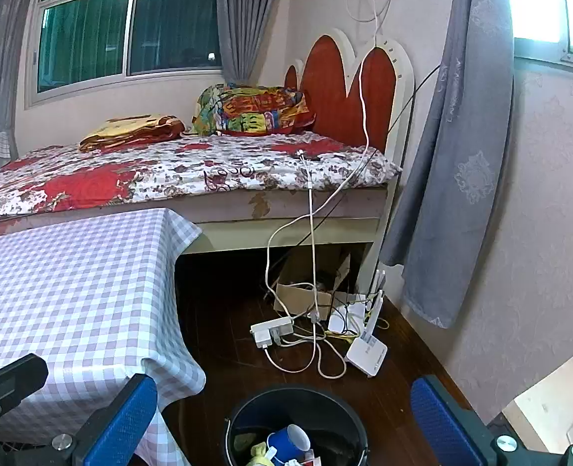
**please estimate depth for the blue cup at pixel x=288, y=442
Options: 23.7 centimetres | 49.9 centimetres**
49.9 centimetres

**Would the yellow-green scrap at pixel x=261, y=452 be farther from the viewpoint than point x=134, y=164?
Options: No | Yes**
No

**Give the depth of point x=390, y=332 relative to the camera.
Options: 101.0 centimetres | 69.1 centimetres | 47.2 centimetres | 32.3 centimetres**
101.0 centimetres

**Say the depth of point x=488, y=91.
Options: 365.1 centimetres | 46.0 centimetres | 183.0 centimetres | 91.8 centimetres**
46.0 centimetres

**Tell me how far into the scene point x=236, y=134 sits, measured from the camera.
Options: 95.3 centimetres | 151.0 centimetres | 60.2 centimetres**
151.0 centimetres

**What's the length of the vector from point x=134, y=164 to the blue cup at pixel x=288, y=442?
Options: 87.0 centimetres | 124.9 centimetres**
87.0 centimetres

